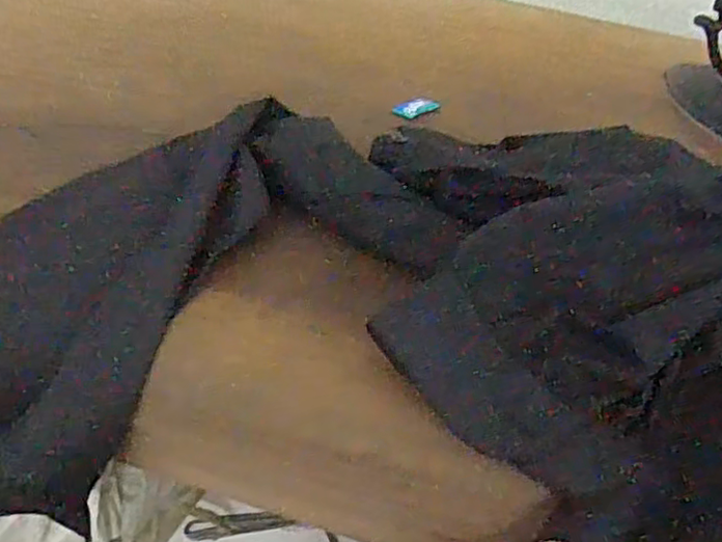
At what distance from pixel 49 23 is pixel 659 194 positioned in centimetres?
59.5

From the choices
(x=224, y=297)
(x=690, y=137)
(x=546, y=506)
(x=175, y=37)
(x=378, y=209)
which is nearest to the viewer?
(x=546, y=506)

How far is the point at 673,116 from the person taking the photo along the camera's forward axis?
0.619 metres

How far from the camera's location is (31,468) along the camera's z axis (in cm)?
37.9

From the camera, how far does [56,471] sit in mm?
384

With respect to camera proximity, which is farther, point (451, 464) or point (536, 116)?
point (536, 116)

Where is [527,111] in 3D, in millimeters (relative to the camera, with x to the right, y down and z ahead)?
(153, -146, 616)

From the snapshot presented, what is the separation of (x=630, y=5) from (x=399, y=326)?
0.784 m

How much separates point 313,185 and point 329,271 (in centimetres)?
6.4

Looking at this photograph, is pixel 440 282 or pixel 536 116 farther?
pixel 536 116

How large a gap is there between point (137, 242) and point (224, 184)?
0.063 meters

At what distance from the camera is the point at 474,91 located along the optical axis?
2.129ft

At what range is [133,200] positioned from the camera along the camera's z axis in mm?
402

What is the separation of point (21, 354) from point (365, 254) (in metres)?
0.204

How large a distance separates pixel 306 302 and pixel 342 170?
10.0cm

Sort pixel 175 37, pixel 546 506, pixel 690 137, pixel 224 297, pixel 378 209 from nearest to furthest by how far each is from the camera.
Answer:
1. pixel 546 506
2. pixel 224 297
3. pixel 378 209
4. pixel 690 137
5. pixel 175 37

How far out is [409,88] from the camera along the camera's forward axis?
24.85 inches

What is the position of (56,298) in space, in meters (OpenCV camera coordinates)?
(-0.175, 0.016, 0.384)

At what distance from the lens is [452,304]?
1.212 feet

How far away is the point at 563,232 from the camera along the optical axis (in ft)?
1.285

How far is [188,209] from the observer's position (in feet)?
1.314

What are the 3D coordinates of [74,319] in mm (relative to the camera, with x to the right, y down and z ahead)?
(-165, 28, 386)
